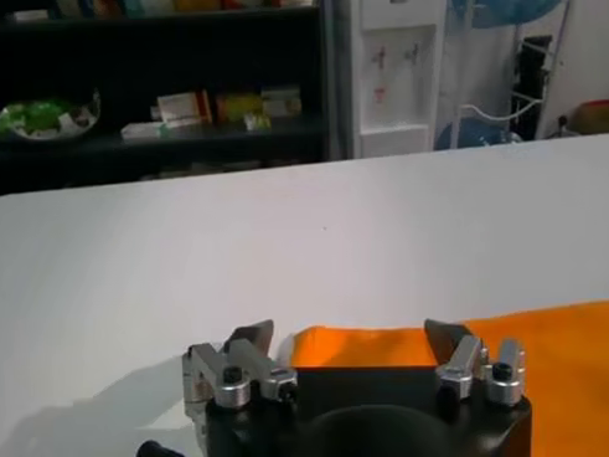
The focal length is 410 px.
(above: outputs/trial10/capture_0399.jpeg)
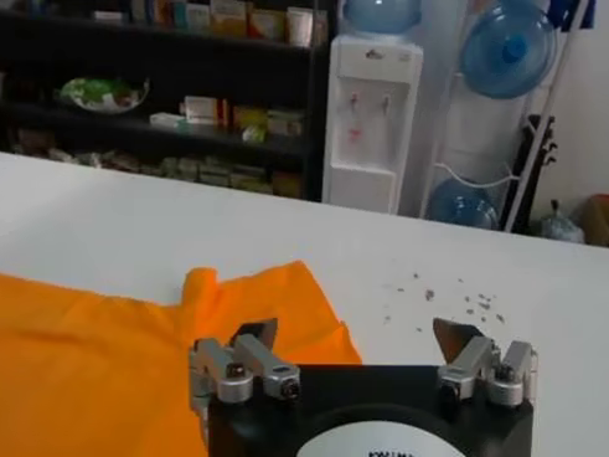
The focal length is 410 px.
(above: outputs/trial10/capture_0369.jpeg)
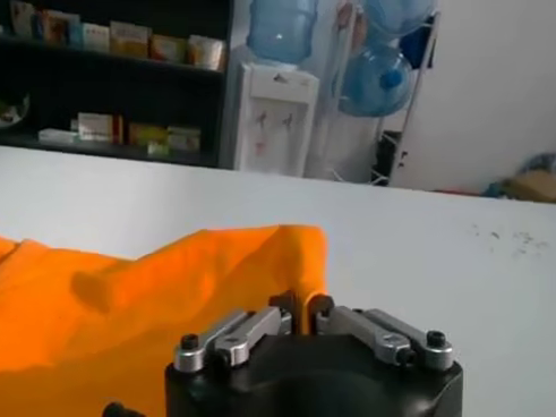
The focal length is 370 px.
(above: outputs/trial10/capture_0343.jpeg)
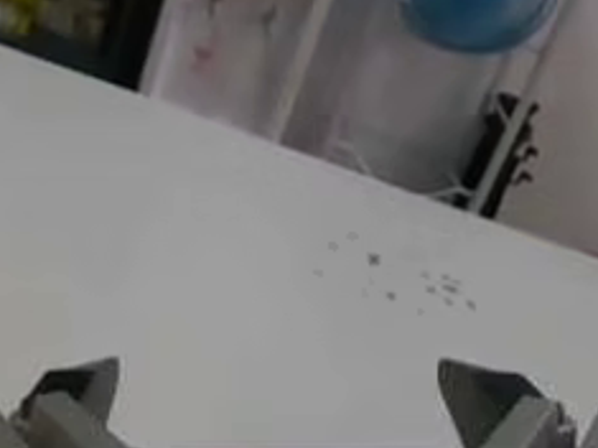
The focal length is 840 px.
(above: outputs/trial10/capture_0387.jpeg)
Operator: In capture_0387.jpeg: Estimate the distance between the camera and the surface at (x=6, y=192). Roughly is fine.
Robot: The surface at (x=6, y=192) appears at a camera distance of 19 inches.
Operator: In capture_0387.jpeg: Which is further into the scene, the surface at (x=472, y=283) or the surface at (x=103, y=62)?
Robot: Ranking the surface at (x=472, y=283) and the surface at (x=103, y=62) by depth, the farther comes out as the surface at (x=103, y=62).
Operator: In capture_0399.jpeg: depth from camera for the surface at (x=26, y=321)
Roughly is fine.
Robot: The estimated depth of the surface at (x=26, y=321) from the camera is 11 inches.
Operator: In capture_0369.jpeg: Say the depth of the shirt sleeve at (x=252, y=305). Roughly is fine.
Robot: From the lens, the shirt sleeve at (x=252, y=305) is about 15 inches away.
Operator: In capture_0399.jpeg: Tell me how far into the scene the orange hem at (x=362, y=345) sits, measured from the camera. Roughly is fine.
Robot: The range from the camera to the orange hem at (x=362, y=345) is 9 inches.
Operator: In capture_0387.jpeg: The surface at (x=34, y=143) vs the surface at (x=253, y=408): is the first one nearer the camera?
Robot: no
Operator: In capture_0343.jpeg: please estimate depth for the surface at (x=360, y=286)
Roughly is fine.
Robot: Measured from the camera, the surface at (x=360, y=286) is 14 inches away.
